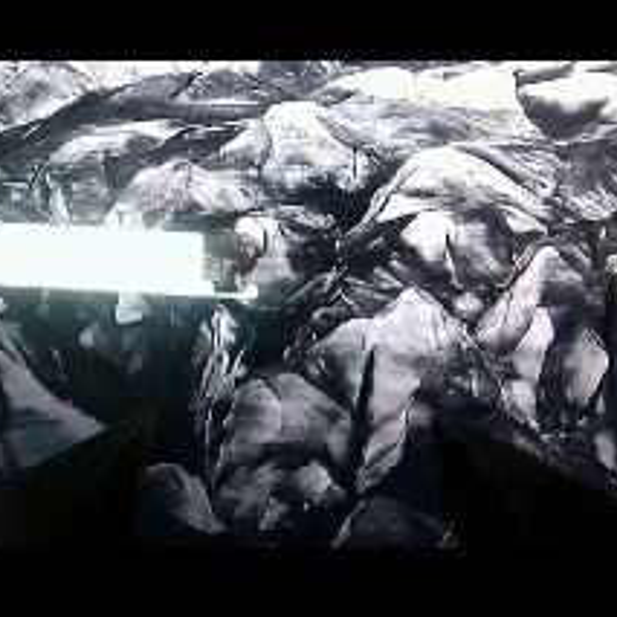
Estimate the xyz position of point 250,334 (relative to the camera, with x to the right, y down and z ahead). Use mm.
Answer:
(-26, 12, 317)

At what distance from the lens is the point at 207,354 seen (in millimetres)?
318

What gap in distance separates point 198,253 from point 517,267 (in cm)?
14.2

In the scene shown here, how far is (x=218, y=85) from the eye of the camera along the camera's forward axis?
29.5 centimetres

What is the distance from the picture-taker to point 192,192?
0.304m

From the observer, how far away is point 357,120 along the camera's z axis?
0.300m

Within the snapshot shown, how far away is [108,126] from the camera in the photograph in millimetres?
297

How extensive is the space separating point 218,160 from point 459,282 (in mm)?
120

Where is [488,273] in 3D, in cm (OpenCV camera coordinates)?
(8.0, -1.6, 31.5)

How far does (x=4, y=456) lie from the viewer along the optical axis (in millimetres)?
326

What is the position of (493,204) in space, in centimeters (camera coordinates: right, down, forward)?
(8.1, -4.6, 30.9)

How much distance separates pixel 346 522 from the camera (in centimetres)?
33.9

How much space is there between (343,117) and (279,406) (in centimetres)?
13.4

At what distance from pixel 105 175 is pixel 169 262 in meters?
0.046

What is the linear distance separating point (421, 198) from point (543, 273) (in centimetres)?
6.5

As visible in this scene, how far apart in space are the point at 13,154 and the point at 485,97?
204mm

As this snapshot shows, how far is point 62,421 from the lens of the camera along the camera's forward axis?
12.70 inches

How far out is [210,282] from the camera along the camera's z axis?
12.26 inches
